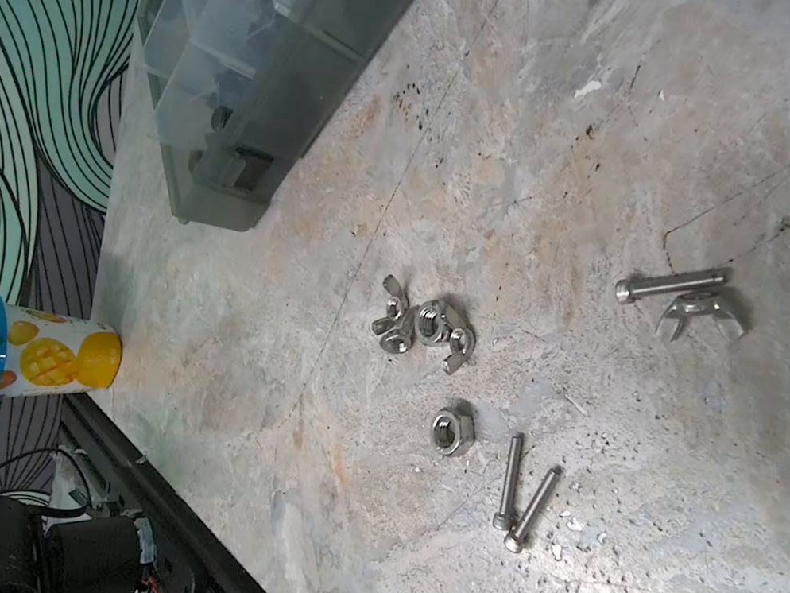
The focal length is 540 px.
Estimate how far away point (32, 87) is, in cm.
56.9
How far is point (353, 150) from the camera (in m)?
0.309
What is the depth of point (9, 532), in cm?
36.4
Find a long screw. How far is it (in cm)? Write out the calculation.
Location: (551, 478)
Edge pixels: (509, 550), (561, 469)
Apparent size = √((561 − 509)² + (550 − 469)²) = 96 px
Physical size ≈ 3.7 cm
Distance from the camera = focal length × physical size ÷ apparent size = 540 × 3.7 ÷ 96 = 20.8 cm
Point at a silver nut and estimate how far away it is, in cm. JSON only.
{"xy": [450, 424], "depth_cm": 24.4}
